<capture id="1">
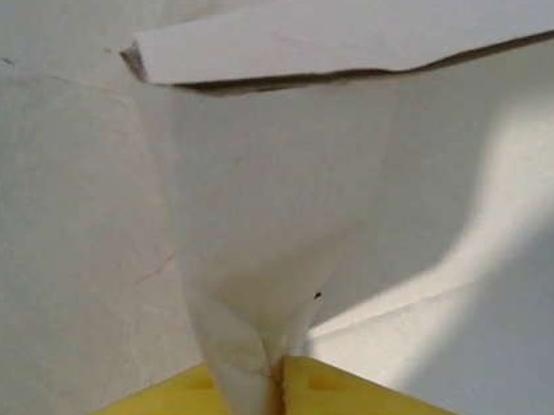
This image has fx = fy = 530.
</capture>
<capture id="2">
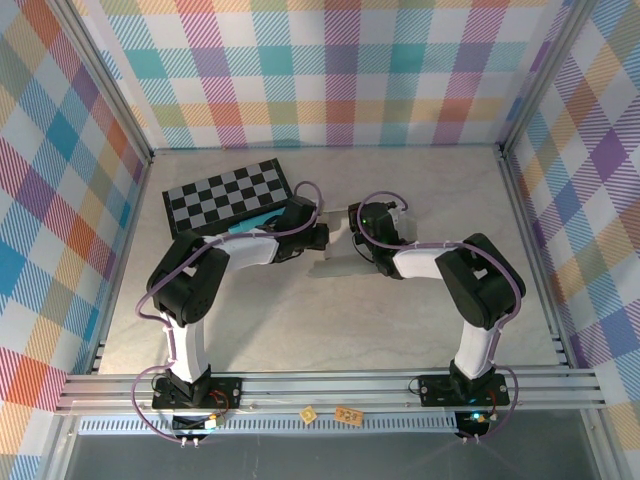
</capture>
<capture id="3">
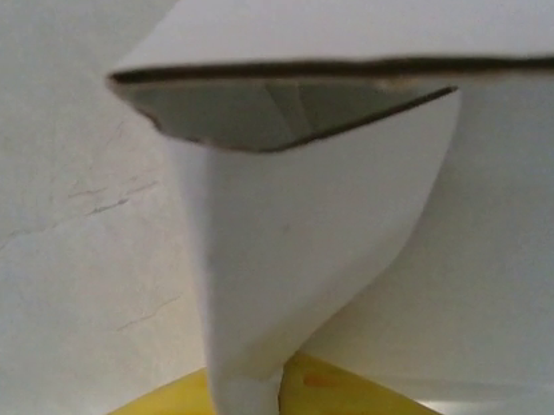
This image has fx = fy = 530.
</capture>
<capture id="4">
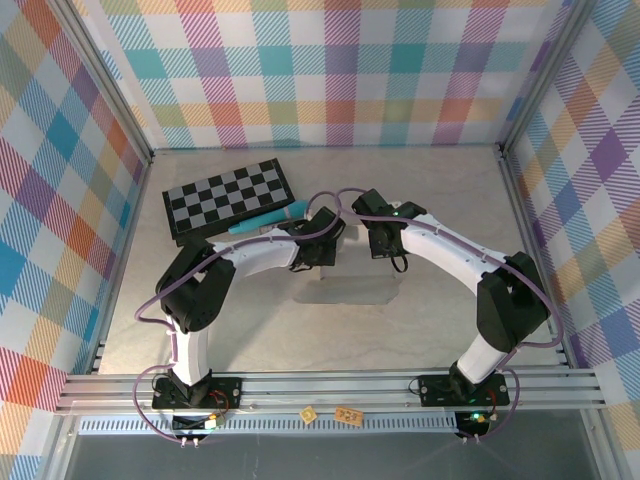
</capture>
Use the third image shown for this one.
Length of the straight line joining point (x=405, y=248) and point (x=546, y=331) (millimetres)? 42
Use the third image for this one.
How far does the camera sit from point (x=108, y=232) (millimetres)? 119
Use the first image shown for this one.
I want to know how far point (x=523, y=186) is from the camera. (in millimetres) 152
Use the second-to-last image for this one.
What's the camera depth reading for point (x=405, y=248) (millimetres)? 127
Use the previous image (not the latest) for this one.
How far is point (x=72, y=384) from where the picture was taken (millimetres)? 119
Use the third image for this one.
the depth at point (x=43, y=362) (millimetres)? 118
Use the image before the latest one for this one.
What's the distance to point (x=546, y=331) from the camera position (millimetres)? 132
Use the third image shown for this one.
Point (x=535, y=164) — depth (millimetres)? 131
